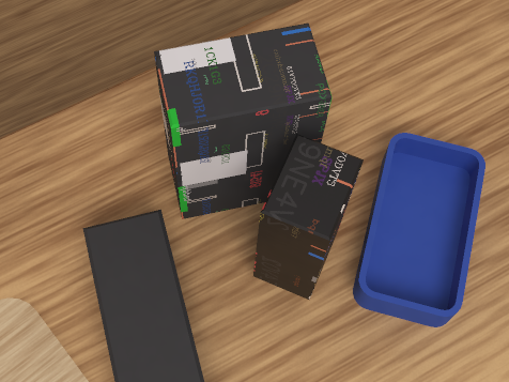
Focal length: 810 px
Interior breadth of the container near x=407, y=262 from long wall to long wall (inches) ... 1.3 inches
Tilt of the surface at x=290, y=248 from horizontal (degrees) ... 90°
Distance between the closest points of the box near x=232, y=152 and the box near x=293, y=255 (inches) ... 0.2 inches
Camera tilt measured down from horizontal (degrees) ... 66°
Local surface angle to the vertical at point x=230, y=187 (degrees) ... 0°
